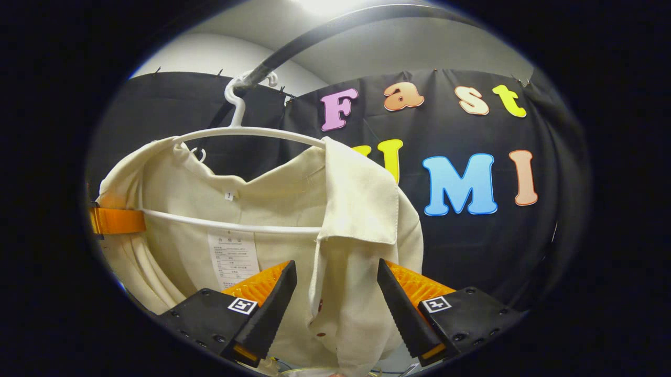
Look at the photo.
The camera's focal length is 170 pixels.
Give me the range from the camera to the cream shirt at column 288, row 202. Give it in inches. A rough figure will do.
Around 7 in.

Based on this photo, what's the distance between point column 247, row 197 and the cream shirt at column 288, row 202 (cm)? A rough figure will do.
My estimate is 5 cm.

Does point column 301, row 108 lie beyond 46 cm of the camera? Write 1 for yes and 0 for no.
1

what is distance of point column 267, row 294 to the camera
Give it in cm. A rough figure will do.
Maybe 8 cm.

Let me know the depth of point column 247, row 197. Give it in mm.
Approximately 184 mm.

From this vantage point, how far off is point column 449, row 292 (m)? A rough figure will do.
Roughly 0.07 m.

